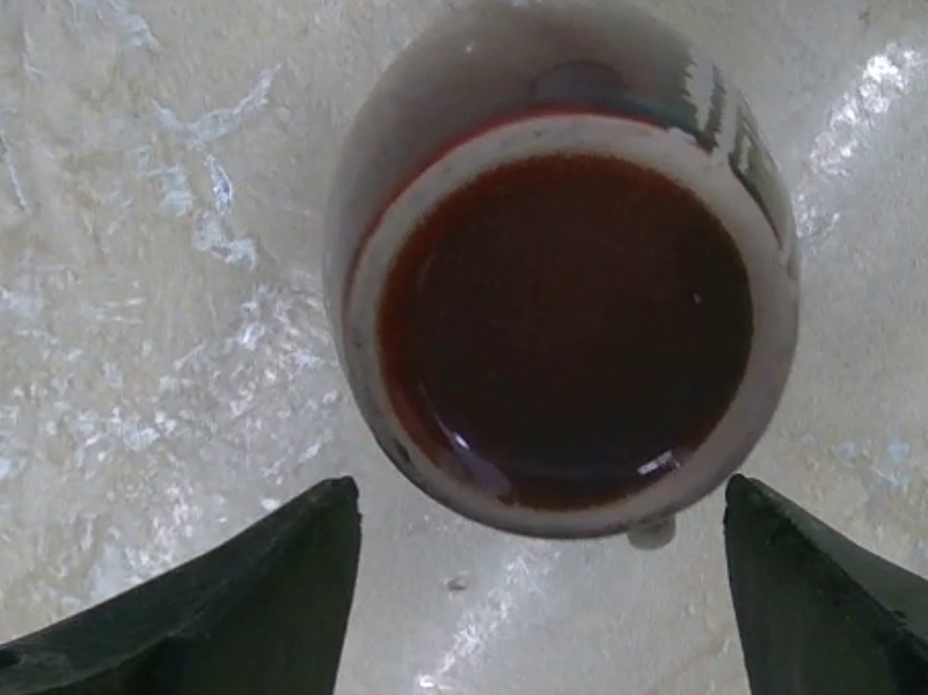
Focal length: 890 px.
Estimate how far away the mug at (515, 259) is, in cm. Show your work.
Physical size ≈ 4.3 cm
Opposite edges: (325, 246), (797, 279)
Size in pixels = √((797 - 325)² + (279 - 246)²) = 473 px
Distance from the camera = focal length · physical size / size in pixels = 890 · 4.3 / 473 = 8.1 cm
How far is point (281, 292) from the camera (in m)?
0.167
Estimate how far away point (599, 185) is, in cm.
7.6
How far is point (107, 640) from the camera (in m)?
0.080
